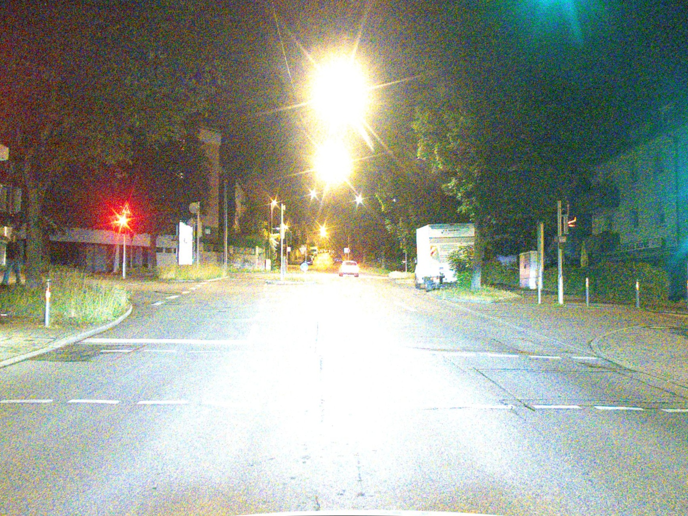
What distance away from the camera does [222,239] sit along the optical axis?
261 feet

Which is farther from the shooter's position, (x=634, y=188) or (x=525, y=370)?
(x=634, y=188)

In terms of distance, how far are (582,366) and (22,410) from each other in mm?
7679

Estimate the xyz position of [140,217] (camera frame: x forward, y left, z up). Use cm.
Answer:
(4705, 1379, 264)

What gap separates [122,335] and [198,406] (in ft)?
23.2

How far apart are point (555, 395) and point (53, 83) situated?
13843 millimetres

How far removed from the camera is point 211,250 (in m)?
67.9

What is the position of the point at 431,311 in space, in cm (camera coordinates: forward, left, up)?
(2140, -271, -155)

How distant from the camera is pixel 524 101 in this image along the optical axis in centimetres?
2456

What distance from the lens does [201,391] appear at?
7986 mm

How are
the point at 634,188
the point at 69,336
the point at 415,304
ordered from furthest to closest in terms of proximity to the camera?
1. the point at 634,188
2. the point at 415,304
3. the point at 69,336

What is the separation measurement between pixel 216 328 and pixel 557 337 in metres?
7.18

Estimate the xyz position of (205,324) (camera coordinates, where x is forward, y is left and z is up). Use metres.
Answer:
(15.73, 3.15, -1.43)

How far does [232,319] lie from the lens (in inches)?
672

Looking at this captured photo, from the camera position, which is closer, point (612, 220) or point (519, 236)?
point (612, 220)

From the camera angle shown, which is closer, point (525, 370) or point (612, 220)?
point (525, 370)

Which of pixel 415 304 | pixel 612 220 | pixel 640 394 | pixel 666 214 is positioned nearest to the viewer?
pixel 640 394

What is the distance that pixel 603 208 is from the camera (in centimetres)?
4602

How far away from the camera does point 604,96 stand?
2651cm

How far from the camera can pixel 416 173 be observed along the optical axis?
141 ft

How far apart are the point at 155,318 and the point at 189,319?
86 cm

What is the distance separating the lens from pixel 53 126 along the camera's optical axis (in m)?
16.8

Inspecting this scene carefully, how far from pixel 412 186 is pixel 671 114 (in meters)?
15.1
